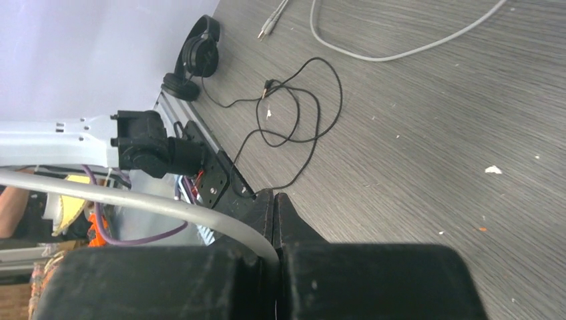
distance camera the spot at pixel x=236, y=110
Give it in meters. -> 0.481
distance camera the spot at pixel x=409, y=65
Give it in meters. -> 0.282
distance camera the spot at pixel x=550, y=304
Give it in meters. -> 0.187
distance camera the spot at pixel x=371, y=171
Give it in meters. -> 0.292
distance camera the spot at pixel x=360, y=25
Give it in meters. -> 0.332
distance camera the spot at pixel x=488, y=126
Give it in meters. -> 0.227
